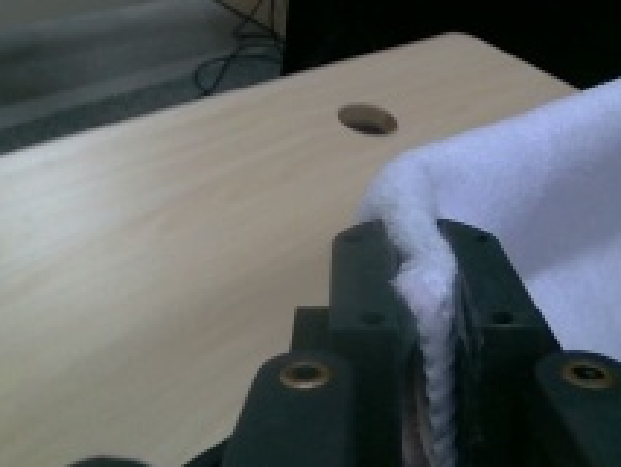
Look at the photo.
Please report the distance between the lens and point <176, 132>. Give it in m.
0.452 m.
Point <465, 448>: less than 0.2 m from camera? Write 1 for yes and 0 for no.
1
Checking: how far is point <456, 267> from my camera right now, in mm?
91 mm.
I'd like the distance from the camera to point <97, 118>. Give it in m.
1.617 m.
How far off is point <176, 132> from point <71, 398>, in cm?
22.1 cm.
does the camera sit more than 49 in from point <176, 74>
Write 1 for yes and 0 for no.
1
